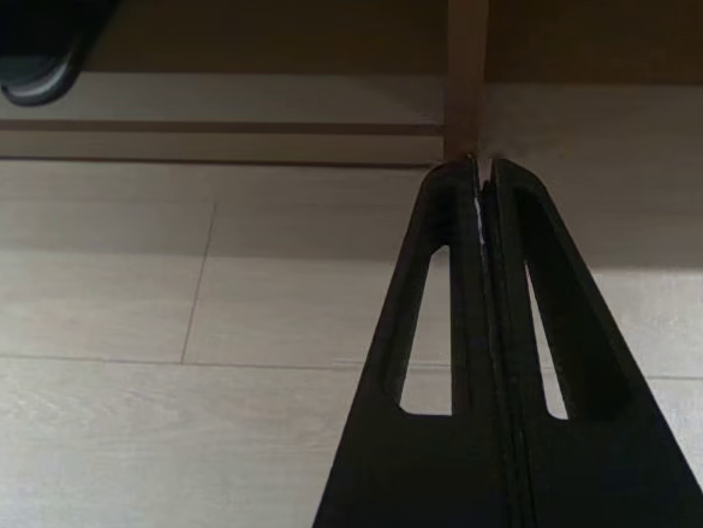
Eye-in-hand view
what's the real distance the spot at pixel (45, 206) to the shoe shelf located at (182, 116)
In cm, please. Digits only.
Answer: 19.6
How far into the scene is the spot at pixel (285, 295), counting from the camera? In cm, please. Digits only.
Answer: 83.7
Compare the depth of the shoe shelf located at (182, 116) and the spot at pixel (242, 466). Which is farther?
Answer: shoe shelf located at (182, 116)
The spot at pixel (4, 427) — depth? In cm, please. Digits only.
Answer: 78.9
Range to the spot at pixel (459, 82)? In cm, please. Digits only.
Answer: 78.0
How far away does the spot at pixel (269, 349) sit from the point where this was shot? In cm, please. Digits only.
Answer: 80.8
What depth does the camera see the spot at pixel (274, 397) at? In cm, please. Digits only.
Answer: 78.0
